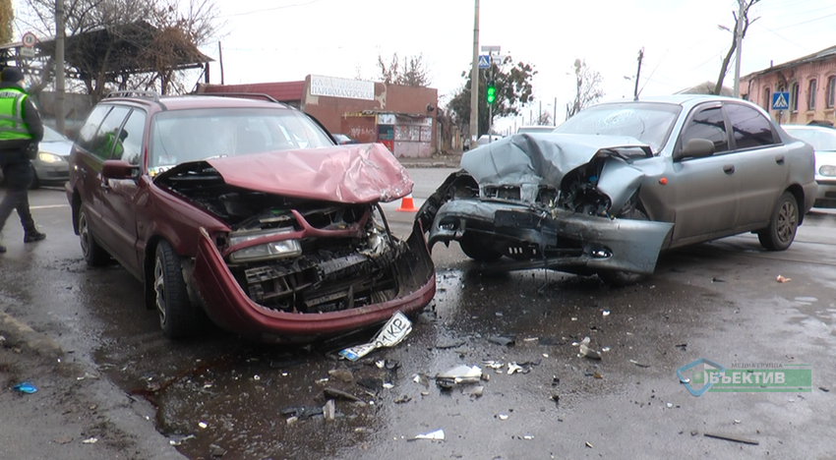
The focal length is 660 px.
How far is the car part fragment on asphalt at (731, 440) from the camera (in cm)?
312.3
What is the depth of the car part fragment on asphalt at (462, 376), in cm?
383.8
